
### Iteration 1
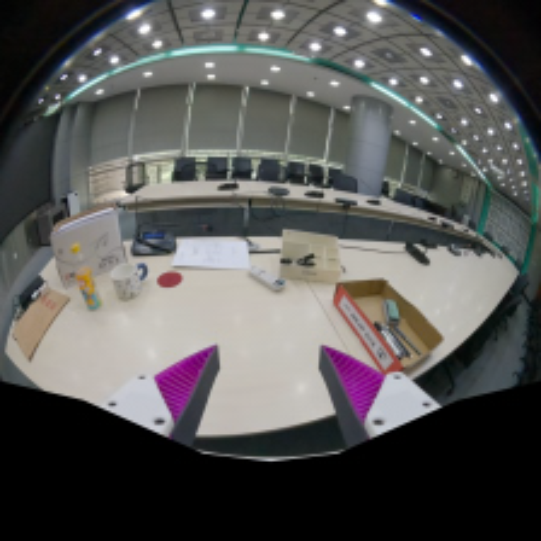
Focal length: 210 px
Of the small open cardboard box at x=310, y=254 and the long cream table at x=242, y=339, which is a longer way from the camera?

the small open cardboard box

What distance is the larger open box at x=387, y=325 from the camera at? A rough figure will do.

0.6 meters

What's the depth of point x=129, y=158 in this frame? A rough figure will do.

3.6 meters

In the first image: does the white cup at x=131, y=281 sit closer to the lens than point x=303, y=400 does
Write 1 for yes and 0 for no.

0

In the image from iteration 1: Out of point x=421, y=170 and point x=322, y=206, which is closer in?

point x=322, y=206


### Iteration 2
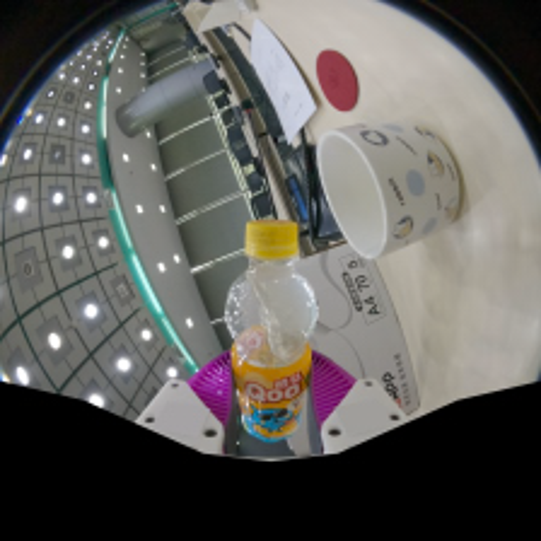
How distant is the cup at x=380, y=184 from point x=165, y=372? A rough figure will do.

3.4 meters

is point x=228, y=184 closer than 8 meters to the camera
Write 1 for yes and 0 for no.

1

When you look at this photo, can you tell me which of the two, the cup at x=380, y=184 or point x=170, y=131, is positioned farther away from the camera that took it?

point x=170, y=131

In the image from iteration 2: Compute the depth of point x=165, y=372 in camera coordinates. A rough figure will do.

2.6 meters

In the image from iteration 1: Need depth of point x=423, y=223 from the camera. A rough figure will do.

2.5 meters

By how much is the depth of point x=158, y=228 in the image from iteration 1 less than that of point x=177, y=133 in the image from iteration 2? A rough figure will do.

2.9 meters

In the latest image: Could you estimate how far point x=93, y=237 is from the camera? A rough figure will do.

2.0 meters

